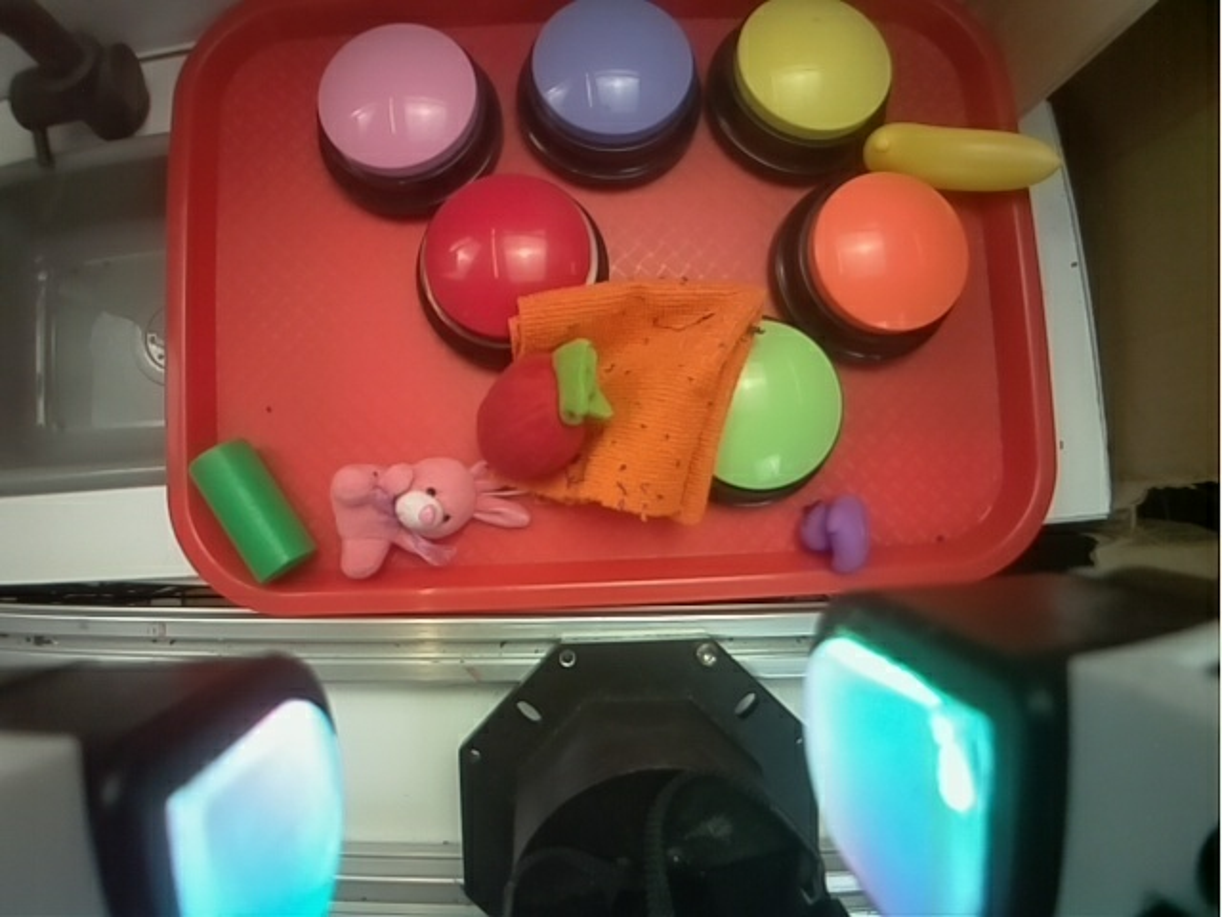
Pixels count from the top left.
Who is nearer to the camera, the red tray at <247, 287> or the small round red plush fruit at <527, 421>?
small round red plush fruit

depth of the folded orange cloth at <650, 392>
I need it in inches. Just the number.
9.2

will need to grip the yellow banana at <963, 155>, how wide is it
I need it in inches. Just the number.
1.0

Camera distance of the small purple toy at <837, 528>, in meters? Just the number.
0.265

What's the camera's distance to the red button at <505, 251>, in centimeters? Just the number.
24.6

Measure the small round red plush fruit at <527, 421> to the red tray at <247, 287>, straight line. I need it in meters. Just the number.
0.159

